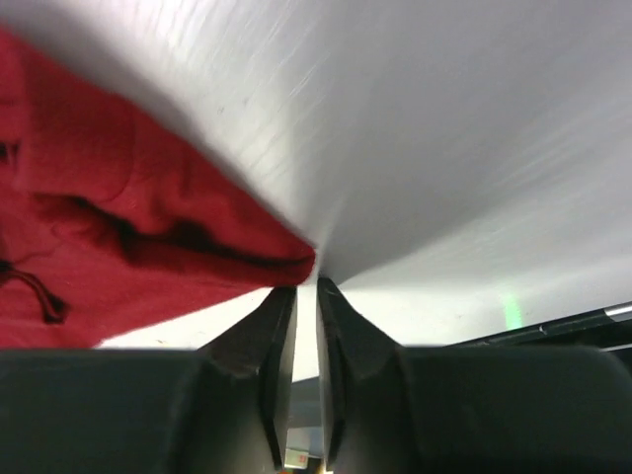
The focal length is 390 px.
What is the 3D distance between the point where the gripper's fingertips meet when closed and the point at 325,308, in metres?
0.04

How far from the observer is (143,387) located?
0.03 meters

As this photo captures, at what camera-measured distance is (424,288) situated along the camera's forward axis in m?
0.14

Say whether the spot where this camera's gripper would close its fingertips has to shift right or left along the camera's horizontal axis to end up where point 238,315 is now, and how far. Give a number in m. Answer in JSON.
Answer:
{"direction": "left", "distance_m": 0.031}

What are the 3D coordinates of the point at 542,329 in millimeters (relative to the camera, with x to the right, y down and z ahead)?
(94, 39, 159)

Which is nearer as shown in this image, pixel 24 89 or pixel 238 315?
pixel 24 89

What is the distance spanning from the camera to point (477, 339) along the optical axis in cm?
17.7

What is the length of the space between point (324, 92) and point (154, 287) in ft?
0.31

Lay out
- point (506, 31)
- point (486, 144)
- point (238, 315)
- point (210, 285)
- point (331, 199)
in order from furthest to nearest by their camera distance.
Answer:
point (238, 315), point (210, 285), point (331, 199), point (486, 144), point (506, 31)

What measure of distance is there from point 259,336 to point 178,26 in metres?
0.06

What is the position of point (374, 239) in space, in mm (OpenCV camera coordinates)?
(18, 1, 117)

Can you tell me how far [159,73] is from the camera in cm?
7.6

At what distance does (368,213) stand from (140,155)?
0.06 meters

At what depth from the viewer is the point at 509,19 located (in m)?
0.06

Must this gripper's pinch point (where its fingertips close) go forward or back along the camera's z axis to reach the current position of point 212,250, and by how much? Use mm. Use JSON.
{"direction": "back", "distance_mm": 28}

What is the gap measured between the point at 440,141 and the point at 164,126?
0.06 metres

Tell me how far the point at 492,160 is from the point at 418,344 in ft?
0.43

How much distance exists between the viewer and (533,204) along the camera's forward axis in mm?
96

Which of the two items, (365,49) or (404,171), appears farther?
(404,171)

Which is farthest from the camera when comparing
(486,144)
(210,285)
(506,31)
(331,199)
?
(210,285)

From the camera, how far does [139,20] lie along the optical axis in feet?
0.22

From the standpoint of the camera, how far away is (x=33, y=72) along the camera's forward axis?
7.4 cm

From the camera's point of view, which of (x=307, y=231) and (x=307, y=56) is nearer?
(x=307, y=56)

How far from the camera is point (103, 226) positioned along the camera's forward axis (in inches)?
4.30

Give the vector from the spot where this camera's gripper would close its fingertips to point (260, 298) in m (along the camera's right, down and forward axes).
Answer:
(-0.018, 0.006, 0.006)

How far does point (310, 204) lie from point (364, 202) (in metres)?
0.01

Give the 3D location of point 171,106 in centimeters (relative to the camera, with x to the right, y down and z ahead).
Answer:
(-3.0, -2.8, 8.3)
